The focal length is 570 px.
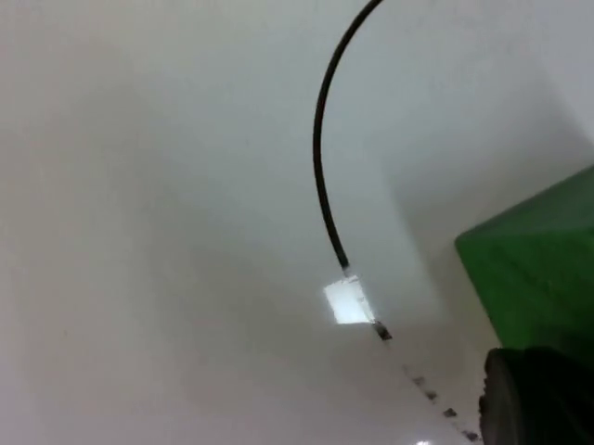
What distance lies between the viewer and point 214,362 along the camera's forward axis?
13.7cm

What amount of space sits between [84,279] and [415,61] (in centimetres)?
9.9

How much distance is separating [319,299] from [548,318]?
0.052m

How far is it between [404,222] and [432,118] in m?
0.029

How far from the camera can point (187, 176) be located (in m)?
0.138

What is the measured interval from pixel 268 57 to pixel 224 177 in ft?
0.106

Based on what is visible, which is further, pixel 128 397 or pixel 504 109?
pixel 504 109

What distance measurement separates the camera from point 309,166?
144 mm

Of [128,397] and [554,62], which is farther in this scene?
[554,62]

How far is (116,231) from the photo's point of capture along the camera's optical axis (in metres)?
0.134

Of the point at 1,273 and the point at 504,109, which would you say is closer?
the point at 1,273

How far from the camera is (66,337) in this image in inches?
5.16

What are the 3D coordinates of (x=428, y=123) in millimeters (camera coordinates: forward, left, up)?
(150, -34, 29)

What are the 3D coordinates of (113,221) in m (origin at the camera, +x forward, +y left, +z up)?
(0.134, 0.044, 0.003)

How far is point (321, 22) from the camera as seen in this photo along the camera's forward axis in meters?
0.147

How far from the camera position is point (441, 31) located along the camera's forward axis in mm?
153

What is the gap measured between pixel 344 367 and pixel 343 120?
6.3cm

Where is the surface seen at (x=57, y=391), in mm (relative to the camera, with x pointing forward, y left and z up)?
(130, 55, -36)

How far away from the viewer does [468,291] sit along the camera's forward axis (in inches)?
5.87

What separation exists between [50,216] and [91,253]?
0.012m

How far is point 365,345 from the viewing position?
0.472 feet
